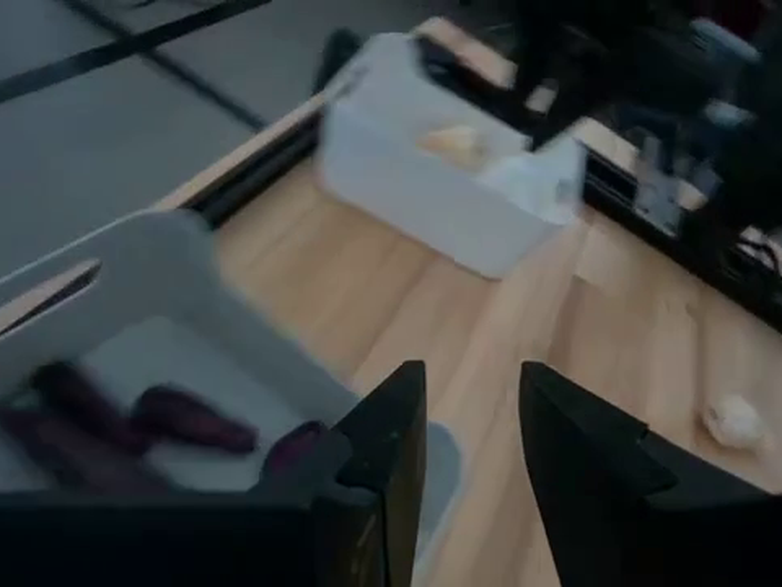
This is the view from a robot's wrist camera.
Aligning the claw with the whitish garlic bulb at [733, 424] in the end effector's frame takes 8.9 inches right and 7.0 inches down.
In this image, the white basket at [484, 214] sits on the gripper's right.
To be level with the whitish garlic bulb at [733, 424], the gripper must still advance 10.2 inches.
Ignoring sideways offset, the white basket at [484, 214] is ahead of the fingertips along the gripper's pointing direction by 11.1 inches.
